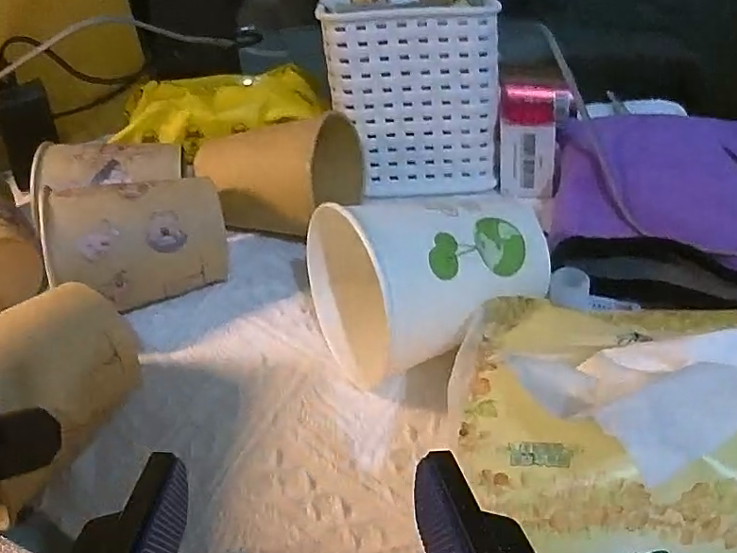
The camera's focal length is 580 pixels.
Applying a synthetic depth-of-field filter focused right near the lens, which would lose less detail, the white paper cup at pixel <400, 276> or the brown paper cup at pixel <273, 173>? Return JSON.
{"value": "the white paper cup"}

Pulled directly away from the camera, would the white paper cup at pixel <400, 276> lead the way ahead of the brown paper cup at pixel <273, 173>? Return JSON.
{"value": "no"}

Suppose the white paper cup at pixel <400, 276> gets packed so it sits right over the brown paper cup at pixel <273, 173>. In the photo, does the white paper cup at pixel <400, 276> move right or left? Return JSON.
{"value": "left"}

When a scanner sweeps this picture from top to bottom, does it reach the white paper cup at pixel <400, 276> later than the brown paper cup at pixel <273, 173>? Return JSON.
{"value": "yes"}

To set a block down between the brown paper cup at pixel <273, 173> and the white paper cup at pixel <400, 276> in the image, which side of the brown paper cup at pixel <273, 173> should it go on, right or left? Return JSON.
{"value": "right"}

